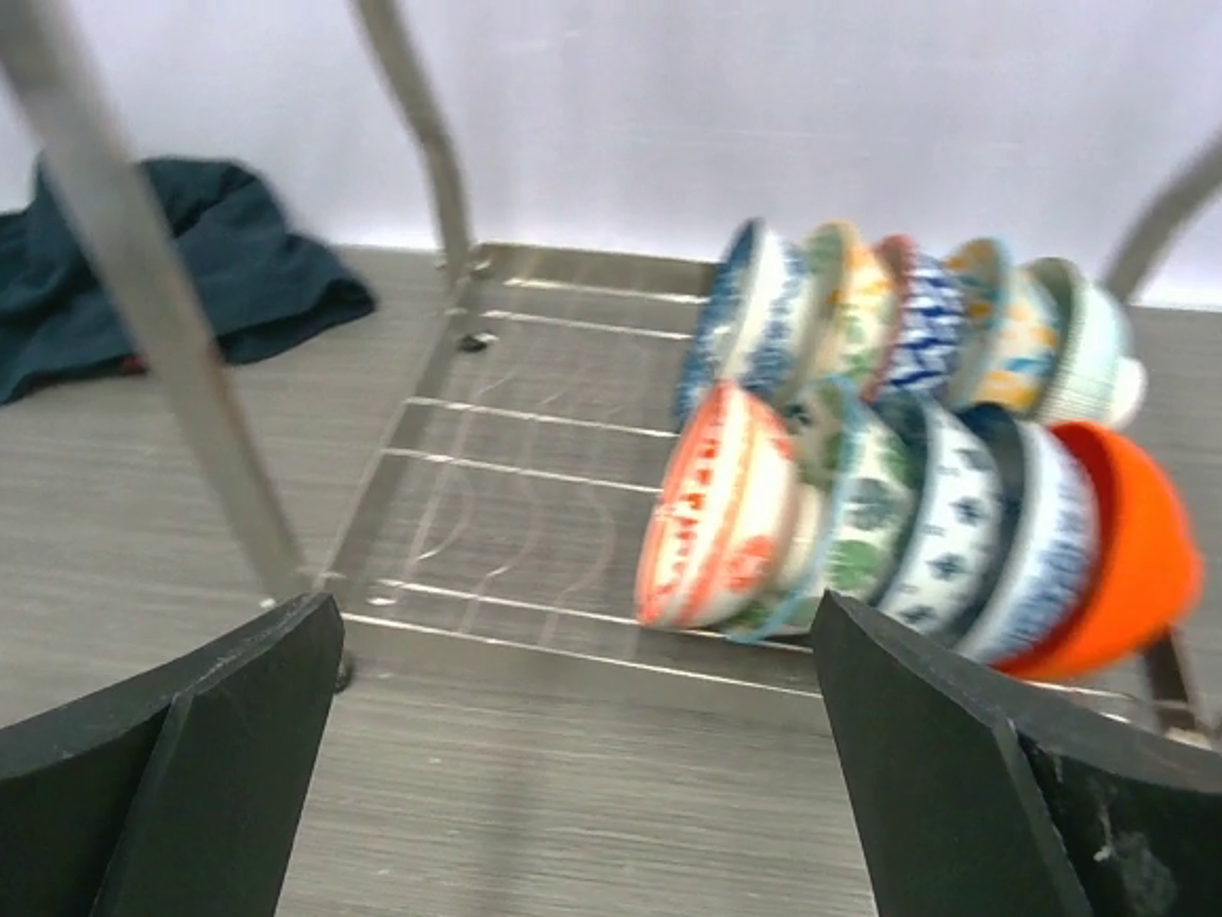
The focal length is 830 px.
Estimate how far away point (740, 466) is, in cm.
32.3
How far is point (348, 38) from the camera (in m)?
0.557
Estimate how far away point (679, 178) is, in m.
0.597
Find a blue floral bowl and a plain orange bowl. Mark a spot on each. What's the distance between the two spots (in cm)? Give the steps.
Blue floral bowl: pixel (1048, 528), depth ~ 29.3 cm
Plain orange bowl: pixel (1147, 580), depth ~ 29.5 cm
Offset across the image ~ 4.2 cm
Depth offset = 29.5 - 29.3 = 0.2 cm
Distance = sqrt(offset across the image**2 + depth offset**2) = sqrt(4.2**2 + 0.2**2) = 4.2 cm
